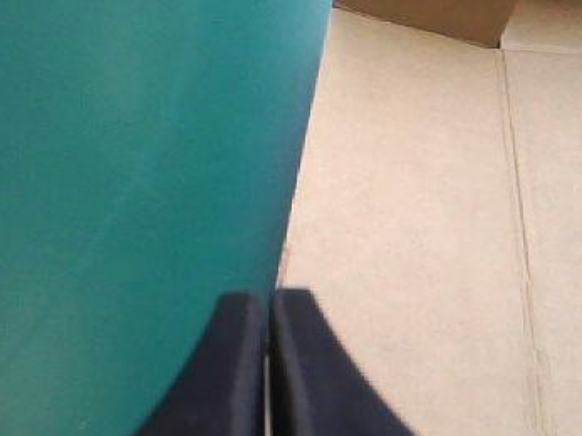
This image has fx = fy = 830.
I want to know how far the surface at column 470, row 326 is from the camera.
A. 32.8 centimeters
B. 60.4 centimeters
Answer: A.
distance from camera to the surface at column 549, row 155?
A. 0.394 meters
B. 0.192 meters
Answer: A.
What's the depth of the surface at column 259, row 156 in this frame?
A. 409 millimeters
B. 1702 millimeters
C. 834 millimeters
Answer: A.
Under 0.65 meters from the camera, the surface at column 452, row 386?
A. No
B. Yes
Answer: B.
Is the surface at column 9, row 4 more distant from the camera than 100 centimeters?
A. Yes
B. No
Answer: B.
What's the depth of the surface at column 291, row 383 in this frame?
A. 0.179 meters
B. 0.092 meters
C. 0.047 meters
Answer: B.
